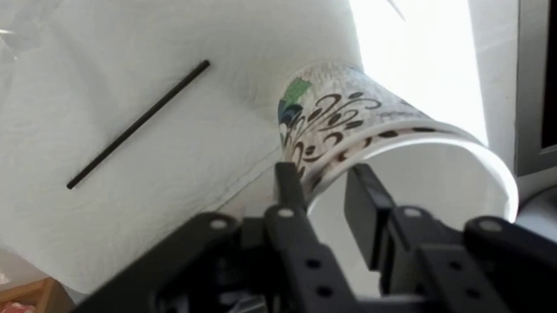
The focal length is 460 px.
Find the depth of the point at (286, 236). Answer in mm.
That's 116 millimeters.
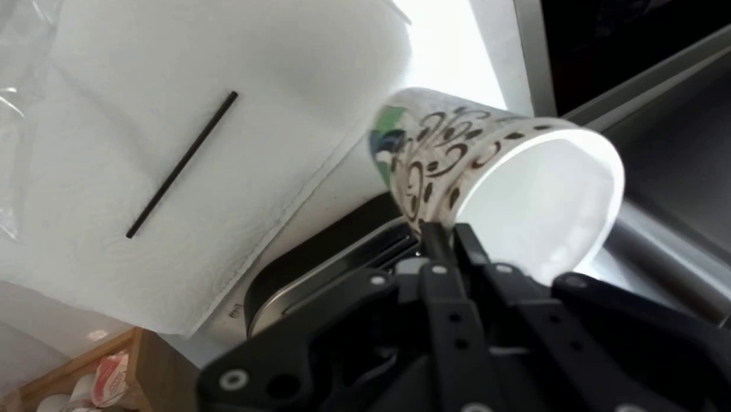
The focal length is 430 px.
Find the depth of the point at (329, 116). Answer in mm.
That's 286 millimeters.
